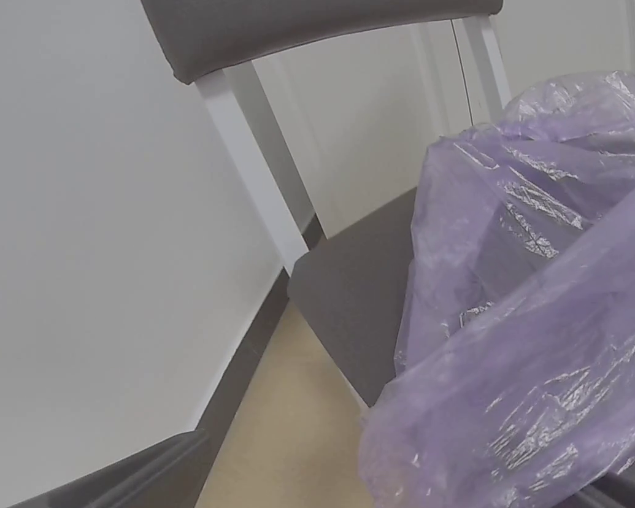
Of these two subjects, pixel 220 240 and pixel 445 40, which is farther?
pixel 220 240

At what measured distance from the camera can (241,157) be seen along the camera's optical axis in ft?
0.859

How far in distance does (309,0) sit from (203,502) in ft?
2.686

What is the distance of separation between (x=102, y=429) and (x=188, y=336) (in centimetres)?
26.2

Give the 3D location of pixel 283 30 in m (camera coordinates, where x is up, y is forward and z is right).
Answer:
(0.177, 0.226, -0.030)

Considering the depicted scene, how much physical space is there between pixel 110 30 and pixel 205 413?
86.1cm

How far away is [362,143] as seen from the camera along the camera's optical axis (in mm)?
658

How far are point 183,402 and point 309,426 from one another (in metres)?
0.273

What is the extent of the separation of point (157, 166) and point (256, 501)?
0.714m

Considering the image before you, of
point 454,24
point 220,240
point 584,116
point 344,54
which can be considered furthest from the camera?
point 220,240

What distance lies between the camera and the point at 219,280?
2.538ft

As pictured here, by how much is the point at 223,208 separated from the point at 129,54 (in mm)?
432

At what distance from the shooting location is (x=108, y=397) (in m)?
0.473

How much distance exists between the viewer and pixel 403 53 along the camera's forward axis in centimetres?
52.9

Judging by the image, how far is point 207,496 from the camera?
0.544m

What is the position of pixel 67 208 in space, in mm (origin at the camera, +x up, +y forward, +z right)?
(83, 471, -427)

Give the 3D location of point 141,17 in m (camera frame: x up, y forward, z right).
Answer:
(0.568, 0.619, -0.430)

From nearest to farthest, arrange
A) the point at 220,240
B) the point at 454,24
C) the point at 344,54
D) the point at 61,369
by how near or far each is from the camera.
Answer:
1. the point at 61,369
2. the point at 454,24
3. the point at 344,54
4. the point at 220,240

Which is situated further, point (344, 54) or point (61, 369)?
point (344, 54)

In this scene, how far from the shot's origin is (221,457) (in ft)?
2.030

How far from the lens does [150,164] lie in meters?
0.636

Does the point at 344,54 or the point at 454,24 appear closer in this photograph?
the point at 454,24

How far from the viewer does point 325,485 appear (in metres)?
0.490
